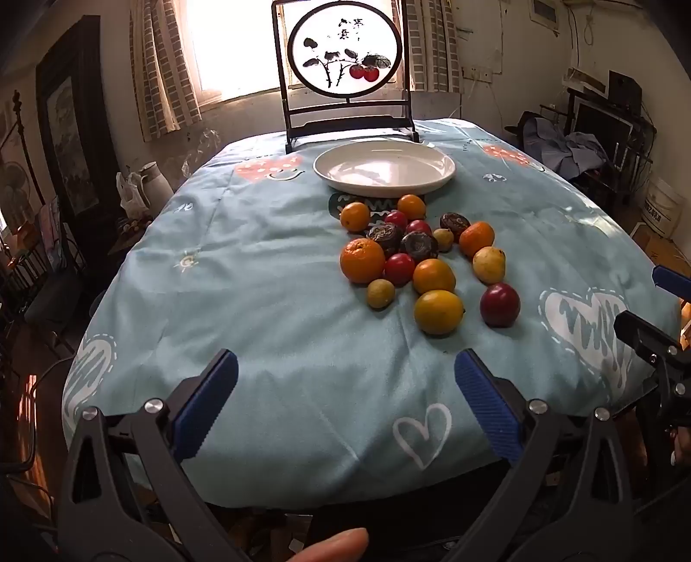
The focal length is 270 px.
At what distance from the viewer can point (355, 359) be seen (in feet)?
0.653

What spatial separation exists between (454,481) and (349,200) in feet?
1.215

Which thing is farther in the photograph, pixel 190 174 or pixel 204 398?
pixel 190 174

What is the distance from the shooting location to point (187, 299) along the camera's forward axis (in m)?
0.270

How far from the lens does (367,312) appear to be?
242 mm

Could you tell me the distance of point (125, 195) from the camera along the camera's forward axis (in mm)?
890

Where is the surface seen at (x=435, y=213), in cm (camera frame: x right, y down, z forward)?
(13.0, -8.8, 36.0)

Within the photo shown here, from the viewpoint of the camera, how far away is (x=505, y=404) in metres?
0.066

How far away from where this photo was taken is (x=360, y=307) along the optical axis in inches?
9.73

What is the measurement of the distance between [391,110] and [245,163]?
972 mm

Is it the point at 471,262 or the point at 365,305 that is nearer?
the point at 365,305

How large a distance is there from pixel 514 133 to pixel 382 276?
1.443 metres

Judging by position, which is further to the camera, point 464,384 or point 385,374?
point 385,374

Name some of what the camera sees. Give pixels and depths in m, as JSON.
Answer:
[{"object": "pale blue cloth", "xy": [268, 277], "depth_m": 0.289}, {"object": "fruits", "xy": [421, 255], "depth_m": 0.266}, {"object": "dark-framed screen", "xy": [346, 65], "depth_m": 0.546}, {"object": "white plate", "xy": [385, 167], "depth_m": 0.484}]

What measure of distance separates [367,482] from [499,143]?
2.658 ft

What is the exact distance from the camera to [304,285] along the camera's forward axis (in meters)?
0.275

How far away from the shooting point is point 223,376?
0.094 meters

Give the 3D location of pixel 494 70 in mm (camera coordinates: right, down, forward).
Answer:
(838, -1145, 978)
